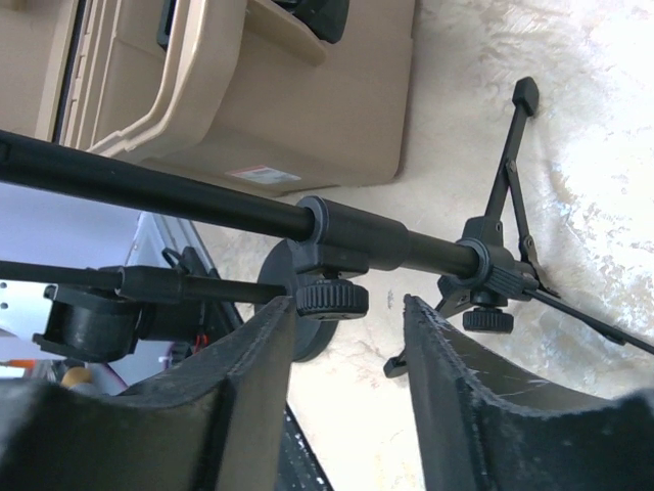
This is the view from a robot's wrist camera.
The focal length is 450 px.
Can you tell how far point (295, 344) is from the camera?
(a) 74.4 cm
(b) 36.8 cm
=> b
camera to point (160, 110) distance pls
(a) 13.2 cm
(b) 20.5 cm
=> b
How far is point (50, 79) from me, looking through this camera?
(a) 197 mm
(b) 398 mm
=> b
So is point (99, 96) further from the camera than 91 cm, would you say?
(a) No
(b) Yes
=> a
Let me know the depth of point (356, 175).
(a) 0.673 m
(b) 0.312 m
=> b
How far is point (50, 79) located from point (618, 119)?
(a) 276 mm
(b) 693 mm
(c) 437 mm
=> c
